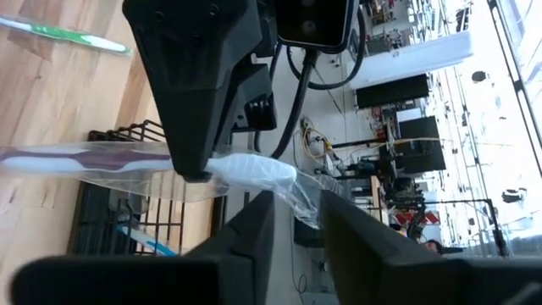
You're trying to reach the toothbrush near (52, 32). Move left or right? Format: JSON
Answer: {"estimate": "left"}
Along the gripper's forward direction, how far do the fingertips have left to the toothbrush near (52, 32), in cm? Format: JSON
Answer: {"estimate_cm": 25.6}
